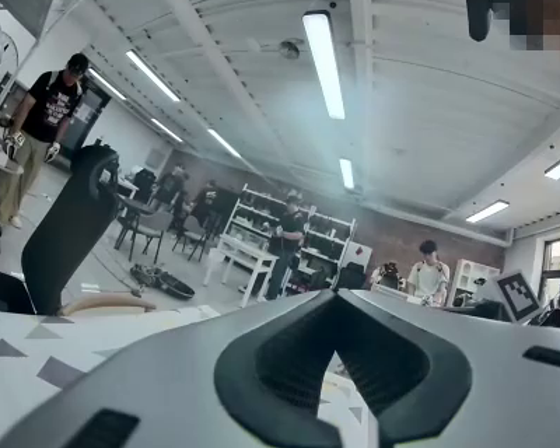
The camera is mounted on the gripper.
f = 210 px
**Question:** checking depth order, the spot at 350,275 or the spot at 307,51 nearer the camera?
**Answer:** the spot at 307,51

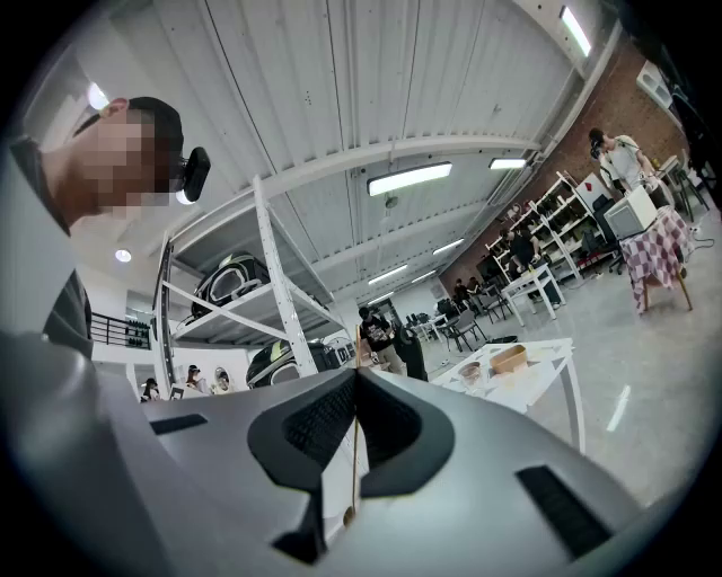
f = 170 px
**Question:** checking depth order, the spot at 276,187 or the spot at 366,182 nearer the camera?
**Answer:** the spot at 276,187

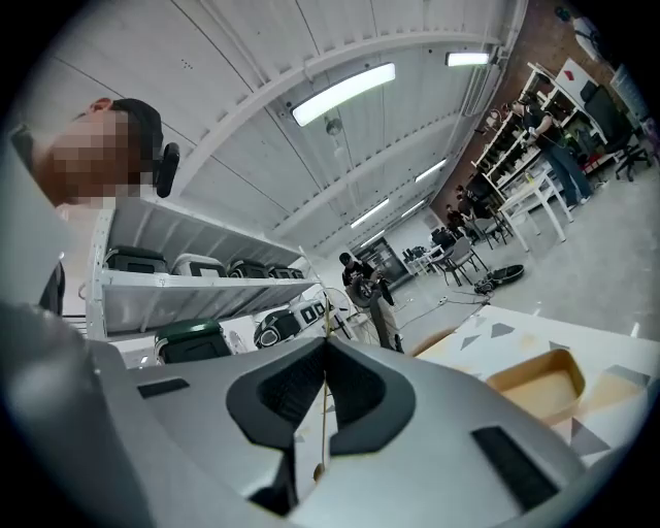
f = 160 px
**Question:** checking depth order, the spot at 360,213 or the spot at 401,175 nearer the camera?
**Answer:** the spot at 401,175

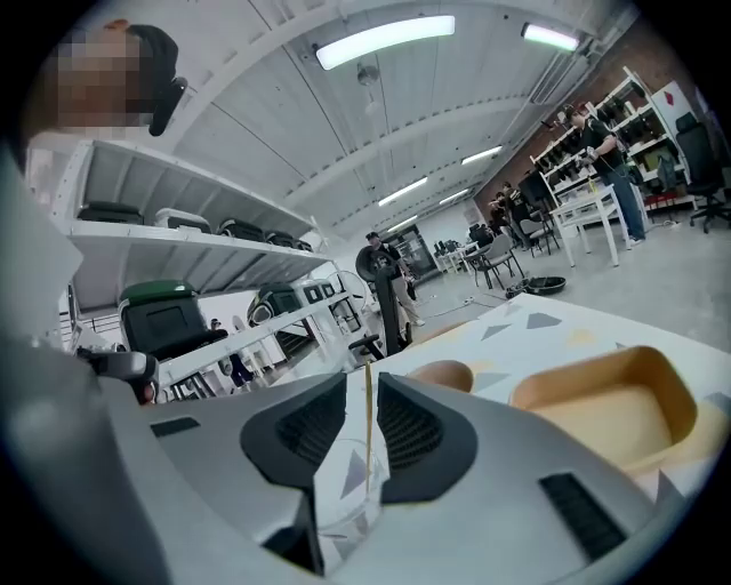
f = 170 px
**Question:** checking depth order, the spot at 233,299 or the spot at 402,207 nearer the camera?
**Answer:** the spot at 233,299

